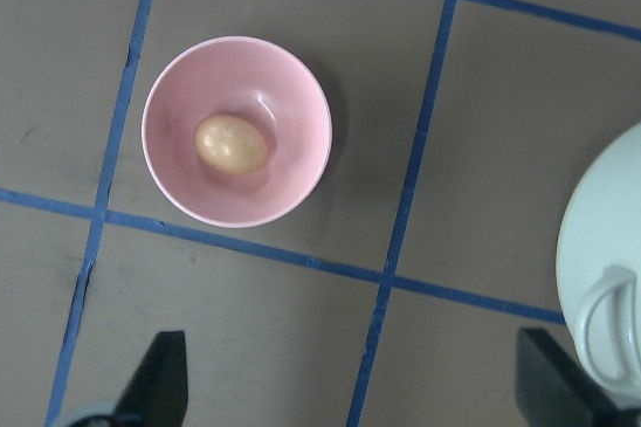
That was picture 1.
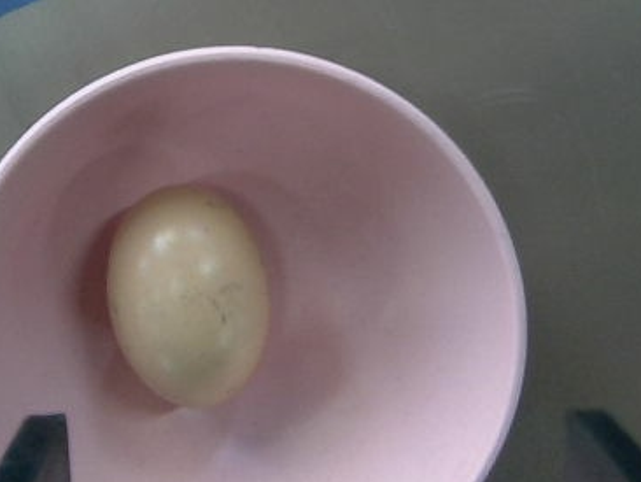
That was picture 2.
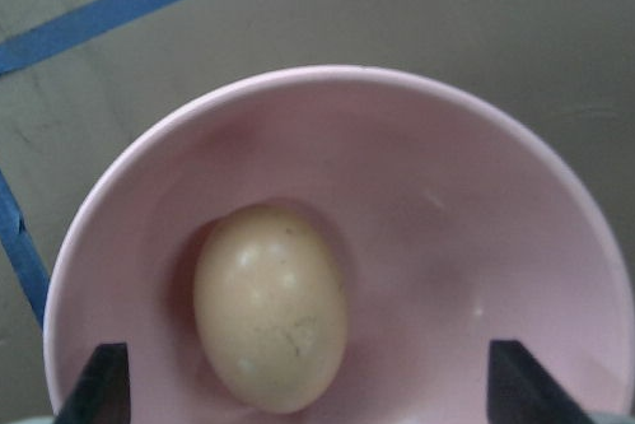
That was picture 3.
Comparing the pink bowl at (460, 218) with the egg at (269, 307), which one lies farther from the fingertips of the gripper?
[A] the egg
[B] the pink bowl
B
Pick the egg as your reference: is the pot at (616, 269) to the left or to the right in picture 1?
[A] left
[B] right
B
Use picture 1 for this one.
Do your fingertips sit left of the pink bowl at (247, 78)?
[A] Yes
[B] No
B
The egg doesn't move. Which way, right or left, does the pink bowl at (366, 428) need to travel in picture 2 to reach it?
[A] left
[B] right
A
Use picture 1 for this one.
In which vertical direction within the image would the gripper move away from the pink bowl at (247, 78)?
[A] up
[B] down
B
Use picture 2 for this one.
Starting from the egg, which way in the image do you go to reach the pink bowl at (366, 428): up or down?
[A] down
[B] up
A
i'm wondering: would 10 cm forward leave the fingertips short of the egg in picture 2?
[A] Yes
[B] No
B
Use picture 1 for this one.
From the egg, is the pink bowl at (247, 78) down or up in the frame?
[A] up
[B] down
A
